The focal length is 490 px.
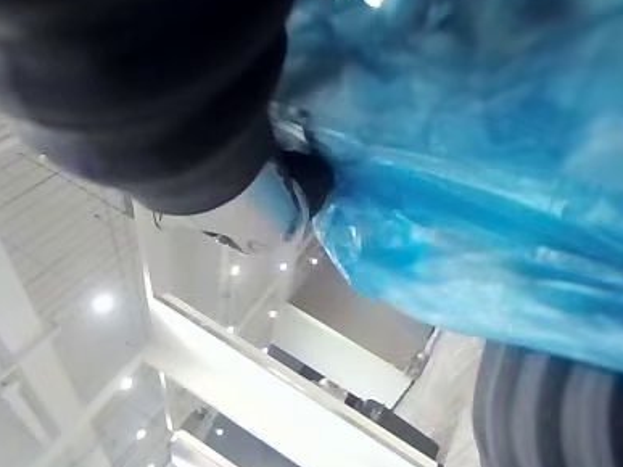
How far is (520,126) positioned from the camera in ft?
0.260

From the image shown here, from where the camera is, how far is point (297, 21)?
0.261 ft

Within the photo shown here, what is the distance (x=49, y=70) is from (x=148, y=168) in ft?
0.057

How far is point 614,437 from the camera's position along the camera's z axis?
142mm

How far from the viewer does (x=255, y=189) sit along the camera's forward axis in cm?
8.3

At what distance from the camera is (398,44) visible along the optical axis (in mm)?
79

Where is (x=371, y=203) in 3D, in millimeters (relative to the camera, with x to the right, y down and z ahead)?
(11, -6, 92)

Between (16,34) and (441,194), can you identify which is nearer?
(16,34)

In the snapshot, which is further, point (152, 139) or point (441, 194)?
point (441, 194)

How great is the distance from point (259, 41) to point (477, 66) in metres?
0.040

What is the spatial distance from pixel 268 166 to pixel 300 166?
1.1cm

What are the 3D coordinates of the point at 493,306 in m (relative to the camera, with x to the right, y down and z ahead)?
(0.036, 0.014, 0.095)

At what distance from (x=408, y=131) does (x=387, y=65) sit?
0.039 ft

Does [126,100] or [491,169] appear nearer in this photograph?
[126,100]

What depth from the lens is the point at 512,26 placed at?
74 mm

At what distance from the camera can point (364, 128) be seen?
87 millimetres

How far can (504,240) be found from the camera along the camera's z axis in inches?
3.39

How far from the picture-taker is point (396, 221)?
9.2cm

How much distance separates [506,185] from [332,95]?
0.034m

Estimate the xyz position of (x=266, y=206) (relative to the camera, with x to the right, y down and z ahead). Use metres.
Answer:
(-0.008, -0.005, 0.088)
